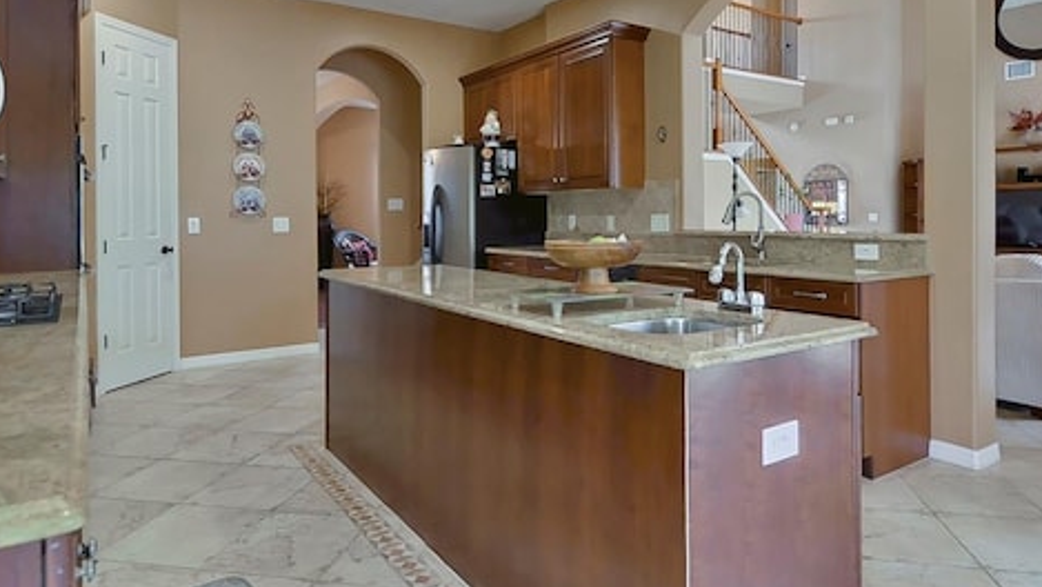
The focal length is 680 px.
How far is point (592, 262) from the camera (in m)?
2.316
